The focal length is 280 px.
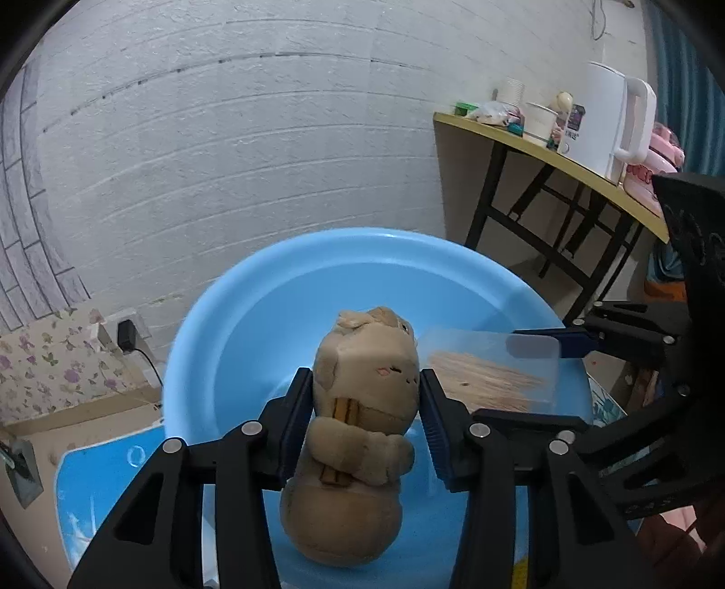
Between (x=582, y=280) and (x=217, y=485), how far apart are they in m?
0.698

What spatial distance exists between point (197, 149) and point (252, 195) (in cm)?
15.3

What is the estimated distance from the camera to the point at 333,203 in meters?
0.605

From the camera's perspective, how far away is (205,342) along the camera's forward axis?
0.150 meters

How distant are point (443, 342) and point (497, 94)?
2.536 ft

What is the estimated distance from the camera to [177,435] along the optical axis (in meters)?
0.093

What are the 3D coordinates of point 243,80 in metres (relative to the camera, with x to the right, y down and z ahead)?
(-0.211, -0.390, 0.335)

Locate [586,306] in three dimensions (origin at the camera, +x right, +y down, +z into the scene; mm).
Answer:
(545, 8, 523)

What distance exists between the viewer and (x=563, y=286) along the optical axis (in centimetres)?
129.1

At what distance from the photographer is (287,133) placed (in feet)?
1.471

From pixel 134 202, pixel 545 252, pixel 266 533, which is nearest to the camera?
pixel 266 533

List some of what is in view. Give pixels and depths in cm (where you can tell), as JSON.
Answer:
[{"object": "tan plush animal toy", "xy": [363, 408], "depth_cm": 9.0}, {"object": "yellow-topped desk", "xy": [544, 154], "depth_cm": 36.9}, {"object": "white kettle", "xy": [612, 123]}, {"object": "blue table", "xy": [100, 490]}, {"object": "power plug", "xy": [127, 338], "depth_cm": 46.0}, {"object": "light blue plastic basin", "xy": [254, 317], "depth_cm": 19.6}]

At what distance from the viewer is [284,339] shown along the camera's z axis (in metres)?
0.219

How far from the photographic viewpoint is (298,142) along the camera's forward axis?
472 mm

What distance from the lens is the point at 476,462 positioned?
0.215 feet

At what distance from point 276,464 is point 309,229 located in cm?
60.3

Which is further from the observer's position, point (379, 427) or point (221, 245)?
point (221, 245)

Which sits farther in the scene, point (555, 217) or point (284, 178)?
point (555, 217)
